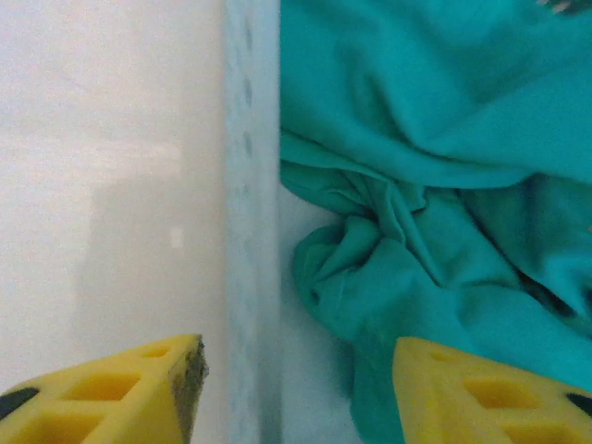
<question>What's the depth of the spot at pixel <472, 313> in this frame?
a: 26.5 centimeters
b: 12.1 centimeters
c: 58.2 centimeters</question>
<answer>b</answer>
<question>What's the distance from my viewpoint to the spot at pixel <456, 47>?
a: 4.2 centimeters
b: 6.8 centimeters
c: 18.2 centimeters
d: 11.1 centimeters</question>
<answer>d</answer>
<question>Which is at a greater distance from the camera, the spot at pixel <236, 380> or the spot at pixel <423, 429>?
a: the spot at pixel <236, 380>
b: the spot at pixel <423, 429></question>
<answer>a</answer>
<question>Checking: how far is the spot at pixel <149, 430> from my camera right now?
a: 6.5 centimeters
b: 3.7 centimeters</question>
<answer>a</answer>
